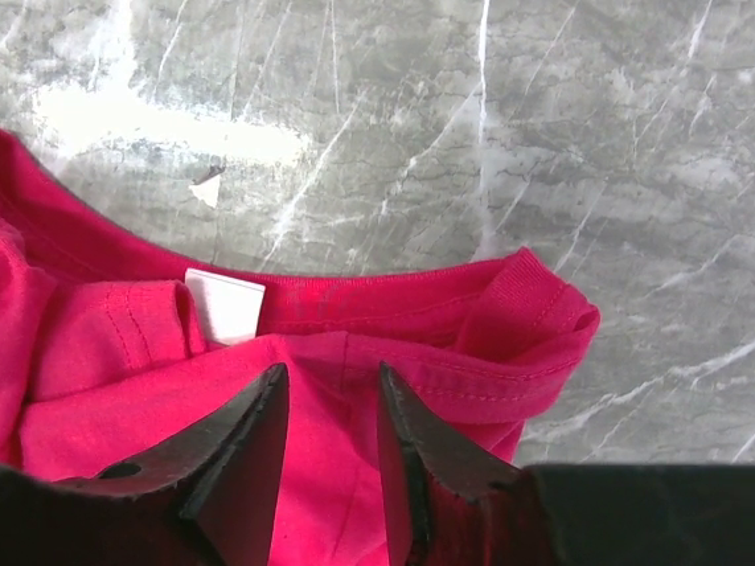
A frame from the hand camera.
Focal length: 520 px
> If an object sitting exactly at the photo's centre swapped places with the cloth at (64,357), which way would that object move, right or left?
[1] right
[2] left
[2]
> Imagine arms parked at each side of the frame. Which arm, left or right, would need to stretch less to reach the cloth at (64,357)?
[1] left
[2] right
[1]
